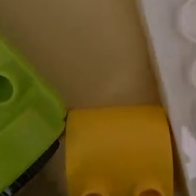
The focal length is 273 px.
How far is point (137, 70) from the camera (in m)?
0.09
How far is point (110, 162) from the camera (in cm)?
8.0
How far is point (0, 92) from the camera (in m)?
0.07
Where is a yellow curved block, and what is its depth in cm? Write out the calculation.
Pixel: (119, 142)
Opposite edges: (67, 193), (173, 187)
Span in pixels = √((173 − 67)² + (193 − 187)²) = 106 px
Physical span ≈ 3.2 cm
Distance = focal length × physical span / span in pixels = 273 × 3.2 / 106 = 8.2 cm
